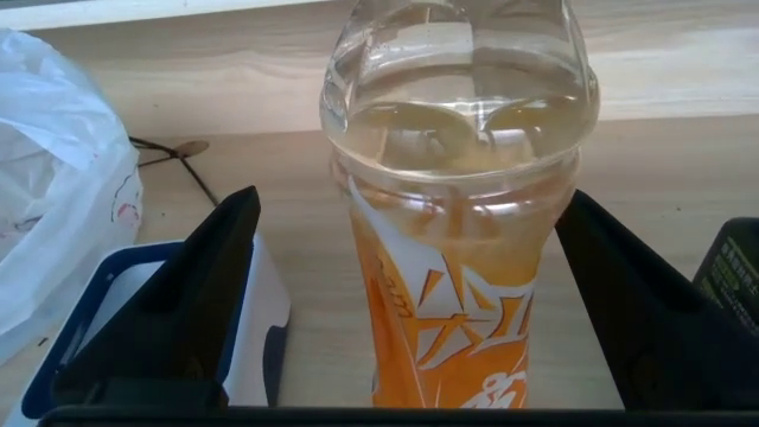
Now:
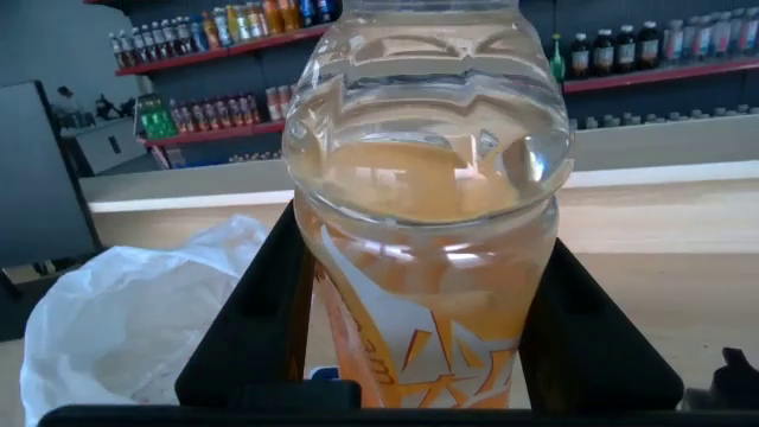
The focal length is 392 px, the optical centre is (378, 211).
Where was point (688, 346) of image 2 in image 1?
[656, 208]
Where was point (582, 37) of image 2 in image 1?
out of view
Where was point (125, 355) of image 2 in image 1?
out of view
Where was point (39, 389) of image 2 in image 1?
out of view
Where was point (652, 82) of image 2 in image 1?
out of view
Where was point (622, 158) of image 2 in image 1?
out of view
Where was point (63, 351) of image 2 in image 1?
out of view
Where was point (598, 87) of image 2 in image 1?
out of view
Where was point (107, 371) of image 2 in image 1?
out of view
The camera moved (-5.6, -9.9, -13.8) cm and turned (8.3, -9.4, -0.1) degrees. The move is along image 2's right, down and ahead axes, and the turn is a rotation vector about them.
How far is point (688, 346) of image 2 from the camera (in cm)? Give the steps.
Match in image 1: (656, 208)
Lens distortion: small
Without the rotation = (656, 208) rotated by (-8.3, 9.4, 0.1) degrees = (770, 270)
Parallax in x = 770 - 688 = 82 px
Pixels from centre = 770 - 378 = 392 px
Depth = (focal length * move right - pixels from centre * move ahead) / parallax = (392 * (-5.6) - 392 * (-13.8)) / 82 = (-2195.2 - (-5409.6)) / 82 = 3214.4 / 82 = 39.2 cm
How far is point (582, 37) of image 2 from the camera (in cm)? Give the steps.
Match in image 1: out of view, so can't triangulate
Depth by eye ≈ 164.3 cm
